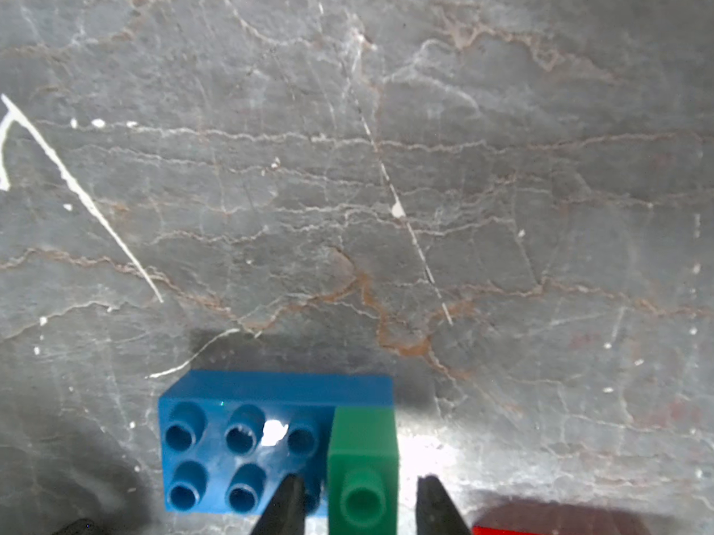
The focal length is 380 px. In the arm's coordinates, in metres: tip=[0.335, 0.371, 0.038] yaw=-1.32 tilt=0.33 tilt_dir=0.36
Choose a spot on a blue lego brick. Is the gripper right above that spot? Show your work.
Blue lego brick: pixel (224, 473)
Spot straight below the gripper: (369, 492)
Offset right in the picture ≈ -0.039 m
Offset up in the picture ≈ 0.001 m
Picture right, in the arm's axes = (cos(yaw), sin(yaw)) = (cos(-1.32), sin(-1.32)) = (0.248, -0.969)
Picture up, in the arm's axes = (-sin(yaw), cos(yaw)) = (0.969, 0.248)
Move = offset right × picture right + offset up × picture up = -0.039 × (0.248, -0.969) + 0.001 × (0.969, 0.248) = (-0.009, 0.038) m
Goal = tip + move = (0.335, 0.371) + (-0.009, 0.038) = (0.326, 0.409) m
Distance to move = √((-0.009)² + 0.038²) = 0.039 m
Lined up (within 0.02 m)? 0.039 ≥ 0.02, so no
